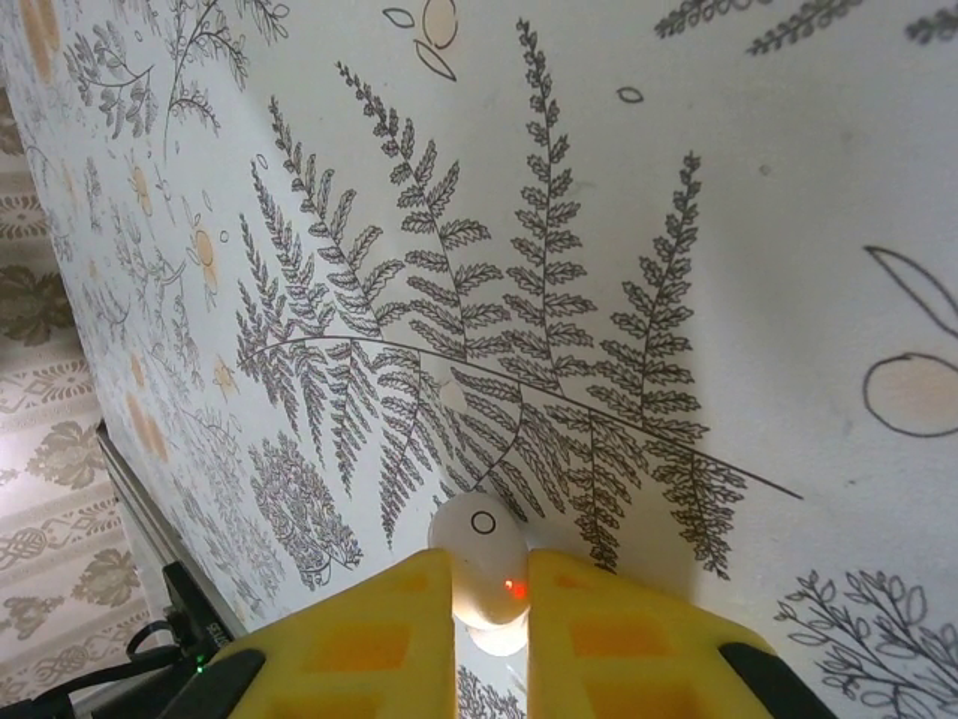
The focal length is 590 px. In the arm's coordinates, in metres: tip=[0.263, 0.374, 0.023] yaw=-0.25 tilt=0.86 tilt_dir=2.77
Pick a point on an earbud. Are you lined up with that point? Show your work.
Earbud: pixel (482, 562)
Spot straight below the gripper: (490, 581)
Offset right in the image ~ -0.001 m
Offset up in the image ~ 0.004 m
Image right, in the arm's axes = (cos(yaw), sin(yaw)) = (cos(-0.25), sin(-0.25)) = (0.969, -0.247)
Image up, in the arm's axes = (-sin(yaw), cos(yaw)) = (0.247, 0.969)
Move = offset right * image right + offset up * image up = -0.001 * (0.969, -0.247) + 0.004 * (0.247, 0.969) = (0.000, 0.004) m
Goal = tip + move = (0.263, 0.374) + (0.000, 0.004) = (0.263, 0.378) m
Length of the move = sqrt(0.000**2 + 0.004**2) = 0.004 m
Lined up (within 0.02 m)? 0.004 < 0.02, so yes
